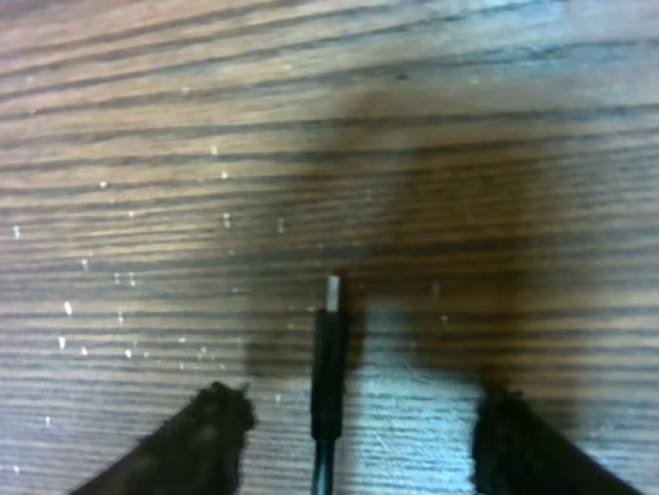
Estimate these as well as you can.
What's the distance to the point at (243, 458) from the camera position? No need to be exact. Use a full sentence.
The camera sees the point at (243, 458) at a depth of 5 in.

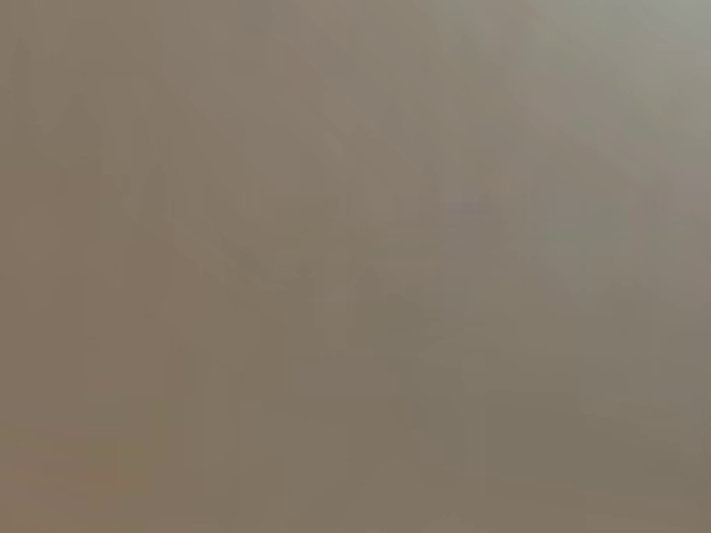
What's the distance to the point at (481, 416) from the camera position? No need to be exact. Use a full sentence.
The camera sees the point at (481, 416) at a depth of 24 in.

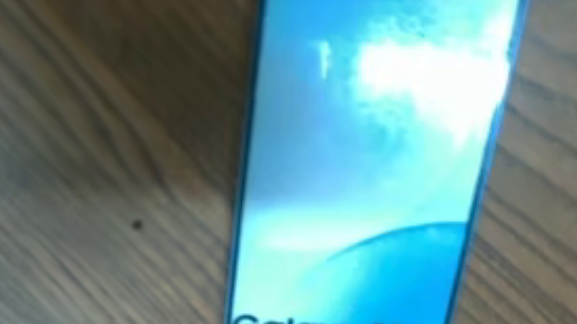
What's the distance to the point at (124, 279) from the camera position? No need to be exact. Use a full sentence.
The camera sees the point at (124, 279) at a depth of 9 in.

